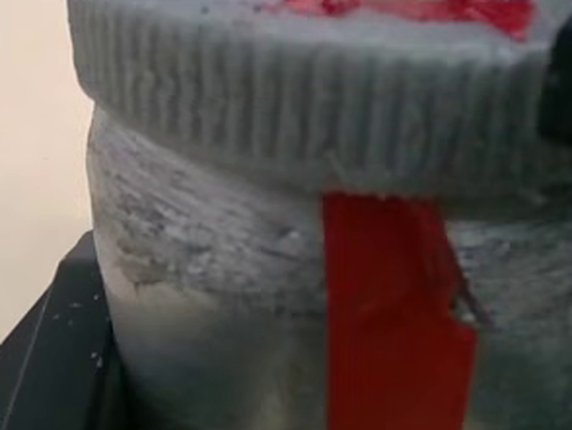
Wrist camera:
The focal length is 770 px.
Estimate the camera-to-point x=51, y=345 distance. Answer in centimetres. 6.6
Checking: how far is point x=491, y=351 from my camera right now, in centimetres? 5.6
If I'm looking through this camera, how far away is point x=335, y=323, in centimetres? 5.5
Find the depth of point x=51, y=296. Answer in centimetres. 7.1
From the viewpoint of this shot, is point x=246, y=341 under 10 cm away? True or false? true
